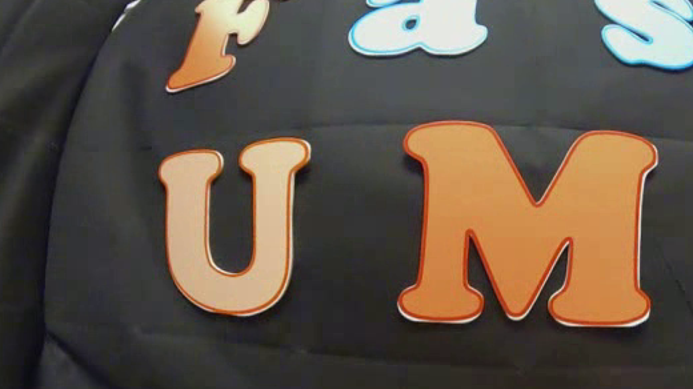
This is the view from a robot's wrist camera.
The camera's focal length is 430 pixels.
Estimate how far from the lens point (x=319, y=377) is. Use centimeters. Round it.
65 centimeters
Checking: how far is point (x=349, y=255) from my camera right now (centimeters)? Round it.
65 centimeters
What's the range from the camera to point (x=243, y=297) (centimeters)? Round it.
70 centimeters
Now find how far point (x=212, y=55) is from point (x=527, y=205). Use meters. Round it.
0.68 meters
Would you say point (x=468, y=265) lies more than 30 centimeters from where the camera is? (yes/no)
yes
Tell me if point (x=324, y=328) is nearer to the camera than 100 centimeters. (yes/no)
yes
